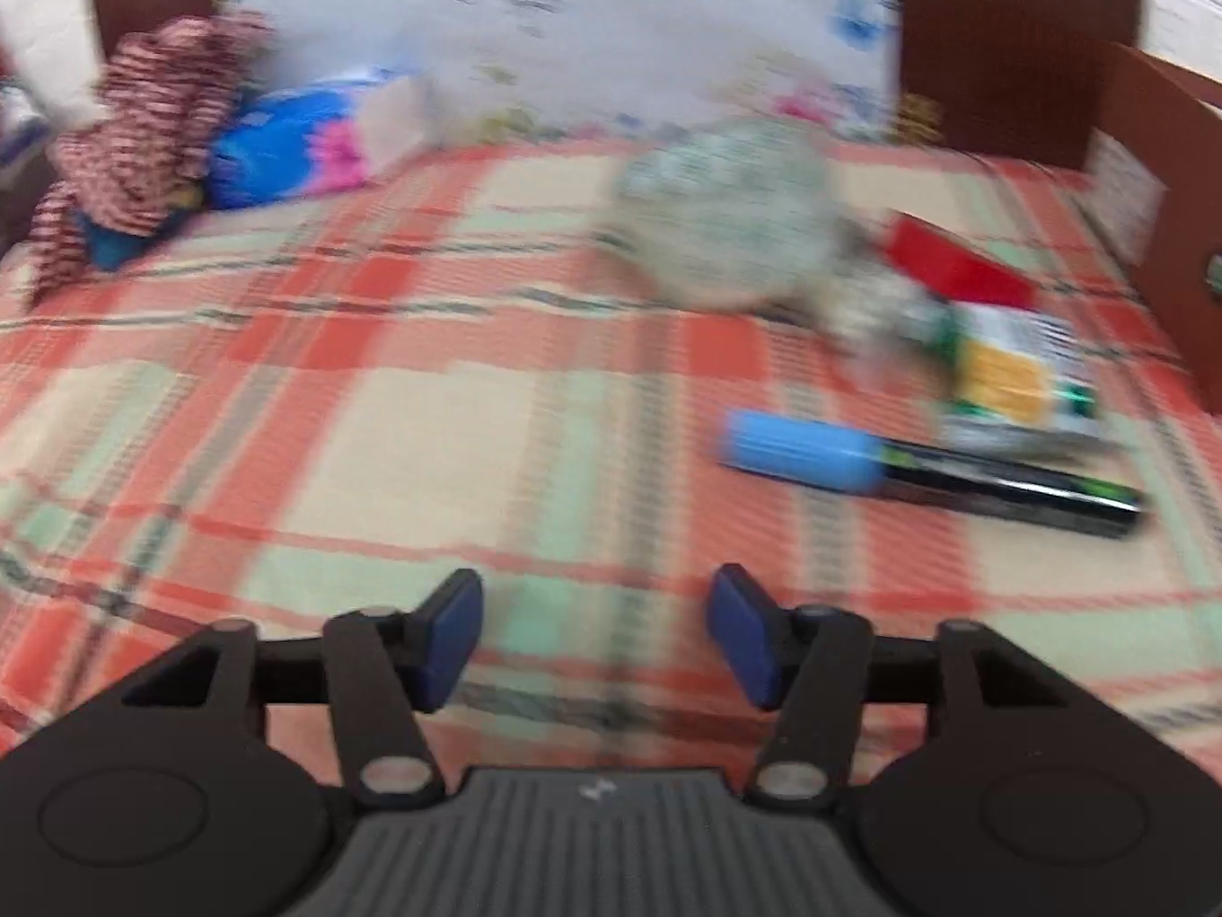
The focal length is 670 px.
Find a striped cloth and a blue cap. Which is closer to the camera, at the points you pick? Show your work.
Striped cloth: pixel (169, 86), depth ~ 32.1 cm
Blue cap: pixel (827, 455), depth ~ 17.2 cm
Depths: 17.2 < 32.1
Closer: blue cap
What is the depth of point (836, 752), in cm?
6.3
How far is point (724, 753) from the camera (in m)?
0.13
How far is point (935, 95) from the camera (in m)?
0.37
